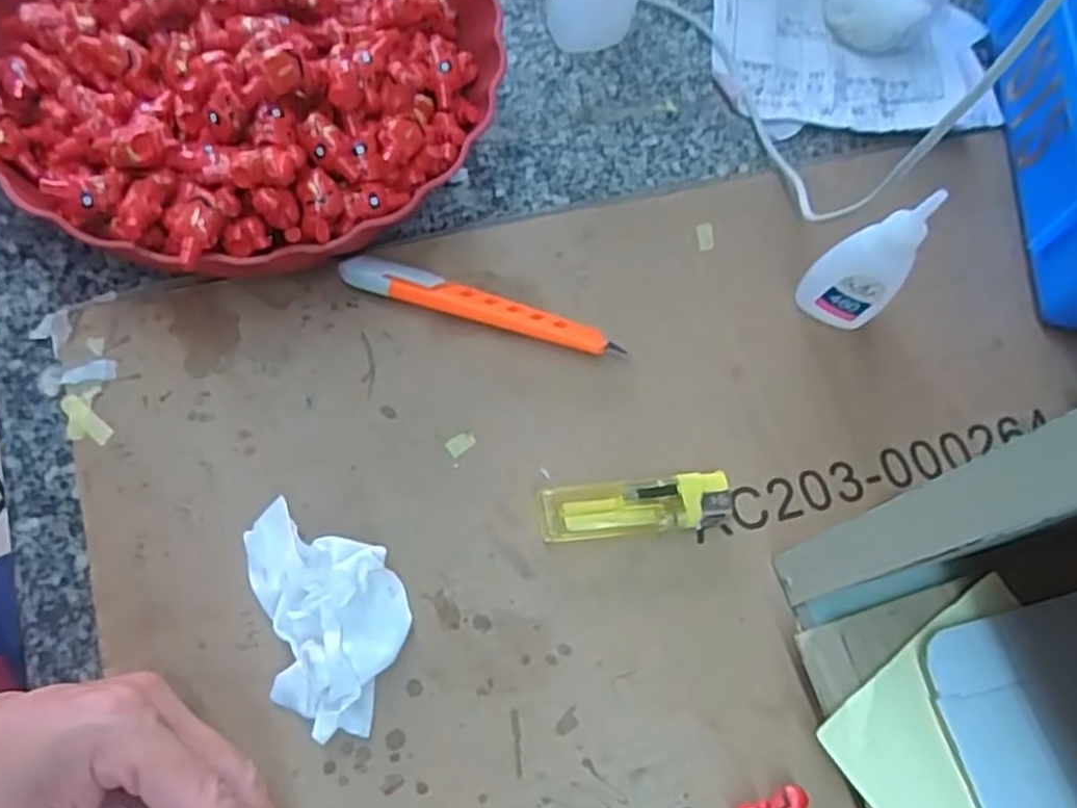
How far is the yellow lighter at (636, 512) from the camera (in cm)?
33.3
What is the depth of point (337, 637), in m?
0.288
